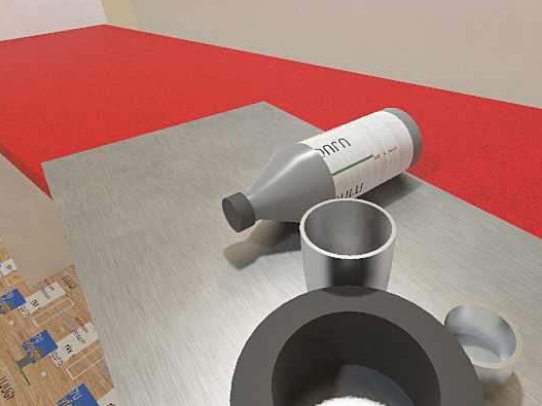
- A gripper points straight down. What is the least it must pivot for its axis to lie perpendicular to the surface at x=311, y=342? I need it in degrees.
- 90°
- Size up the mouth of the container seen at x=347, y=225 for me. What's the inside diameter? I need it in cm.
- 5.4 cm
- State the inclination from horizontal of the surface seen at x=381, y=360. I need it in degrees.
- 90°
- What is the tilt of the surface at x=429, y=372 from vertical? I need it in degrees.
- 1°
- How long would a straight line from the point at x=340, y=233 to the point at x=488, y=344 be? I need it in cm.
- 11.5 cm
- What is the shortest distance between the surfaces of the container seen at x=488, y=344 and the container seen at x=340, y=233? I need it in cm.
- 3.5 cm
